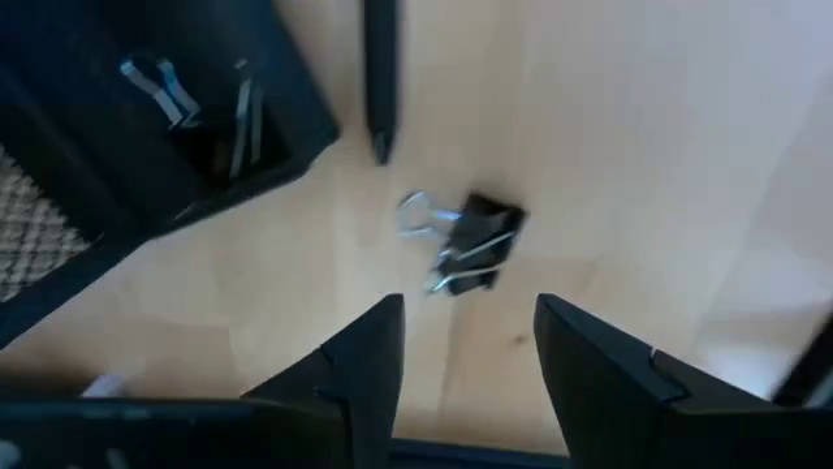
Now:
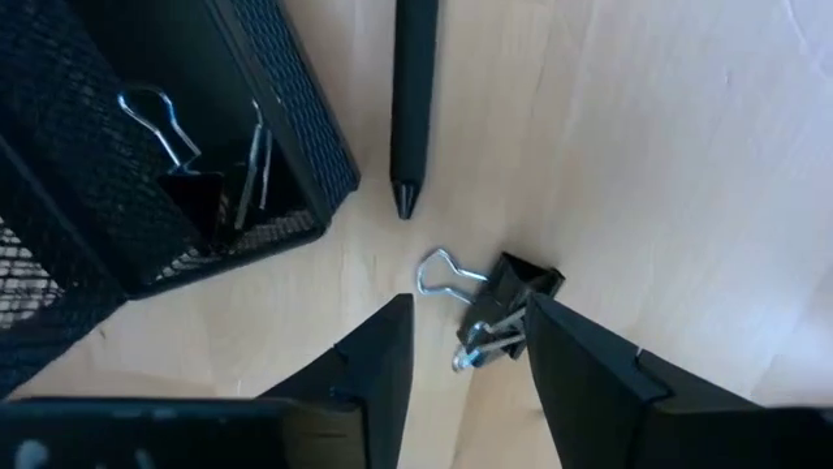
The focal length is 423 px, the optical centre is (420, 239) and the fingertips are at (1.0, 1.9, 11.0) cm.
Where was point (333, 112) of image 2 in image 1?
[312, 74]
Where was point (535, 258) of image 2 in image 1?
[502, 195]
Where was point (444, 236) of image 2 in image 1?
[419, 179]
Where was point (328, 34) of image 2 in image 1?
[303, 4]
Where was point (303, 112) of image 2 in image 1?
[286, 74]
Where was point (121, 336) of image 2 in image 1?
[139, 279]
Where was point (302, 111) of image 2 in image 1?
[285, 73]
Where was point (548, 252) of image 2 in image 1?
[513, 190]
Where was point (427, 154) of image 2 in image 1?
[398, 107]
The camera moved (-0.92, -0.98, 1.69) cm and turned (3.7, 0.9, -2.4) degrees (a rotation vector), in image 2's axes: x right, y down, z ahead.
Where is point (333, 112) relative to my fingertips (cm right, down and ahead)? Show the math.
Match in image 1: (312, 74)
Lens distortion: small
Corrected for the turn = (312, 74) rotated by (-3.7, -0.9, 2.4) degrees = (314, 100)
Disparity in x = 314 - 333 = -19 px
Pixels from centre = 314 - 420 = -106 px
Depth = (focal length * move right - pixels from centre * move ahead) / disparity = (423 * (-0.92) - (-106) * 1.69) / (-19) = (-389.16 - (-179.14)) / (-19) = -210.02 / (-19) = 11.1 cm
Right of the camera = (x - centre x) * depth / focal length = (333 - 420) * 11.1 / 423 = -2.3 cm
Down from the camera = (y - centre y) * depth / focal length = (112 - 239) * 11.1 / 423 = -3.3 cm
From the fingertips = (right, down, depth) - fingertips = (-2.3, -3.3, 11.1) - (1.0, 1.9, 11.0) = (-3.3, -5.2, 0.1) cm
Between the fingers? no
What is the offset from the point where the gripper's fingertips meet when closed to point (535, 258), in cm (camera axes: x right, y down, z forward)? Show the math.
Match in image 1: (502, 195)
Lens distortion: small
Corrected for the turn = (502, 195) rotated by (-3.7, -0.9, 2.4) degrees = (496, 226)
Disparity in x = 496 - 535 = -39 px
Pixels from centre = 496 - 420 = 76 px
Depth = (focal length * move right - pixels from centre * move ahead) / disparity = (423 * (-0.92) - 76 * 1.69) / (-39) = (-389.16 - 128.44) / (-39) = -517.6 / (-39) = 13.3 cm
Right of the camera = (x - centre x) * depth / focal length = (535 - 420) * 13.3 / 423 = 3.6 cm
Down from the camera = (y - centre y) * depth / focal length = (258 - 239) * 13.3 / 423 = 0.6 cm
From the fingertips = (right, down, depth) - fingertips = (3.6, 0.6, 13.3) - (1.0, 1.9, 11.0) = (2.6, -1.3, 2.3) cm
Between the fingers? no
